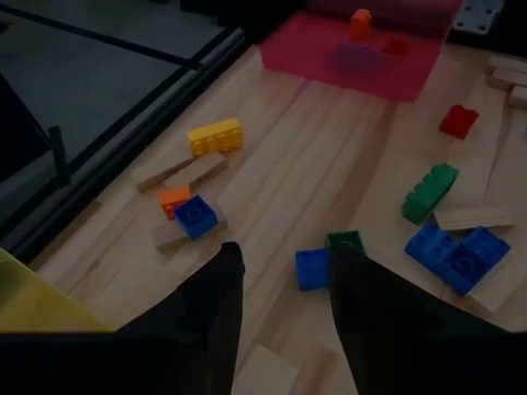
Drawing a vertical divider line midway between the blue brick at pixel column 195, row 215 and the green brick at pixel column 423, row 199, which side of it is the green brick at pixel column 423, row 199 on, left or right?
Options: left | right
right
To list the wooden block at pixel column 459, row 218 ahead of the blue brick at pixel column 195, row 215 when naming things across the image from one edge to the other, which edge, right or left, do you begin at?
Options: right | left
right
